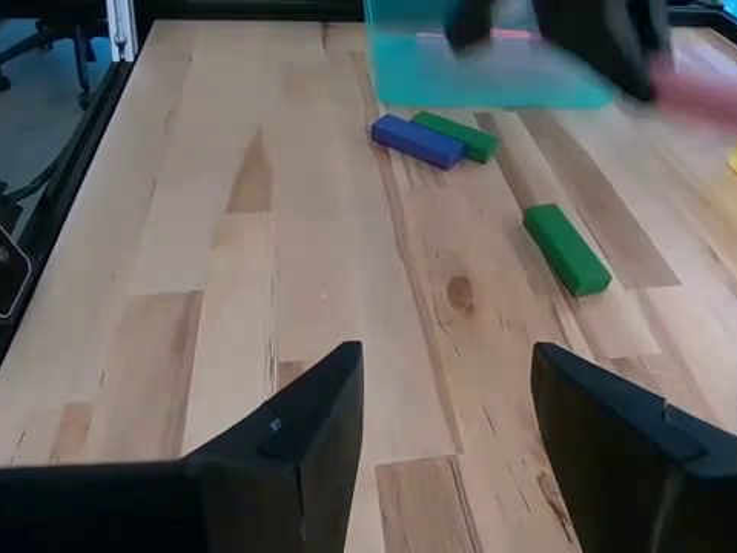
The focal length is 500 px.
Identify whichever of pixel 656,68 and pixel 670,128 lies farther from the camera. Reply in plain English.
Checking pixel 656,68 against pixel 670,128, the farther from the camera turns out to be pixel 670,128.
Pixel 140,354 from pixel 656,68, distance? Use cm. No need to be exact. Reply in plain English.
The real-world distance between pixel 140,354 and pixel 656,68 is approximately 31 centimeters.
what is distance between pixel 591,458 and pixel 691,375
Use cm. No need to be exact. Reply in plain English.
Measured point to point, pixel 591,458 and pixel 691,375 are 24 centimeters apart.
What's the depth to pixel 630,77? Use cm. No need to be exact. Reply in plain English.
The distance from the camera to pixel 630,77 is 25 centimeters.
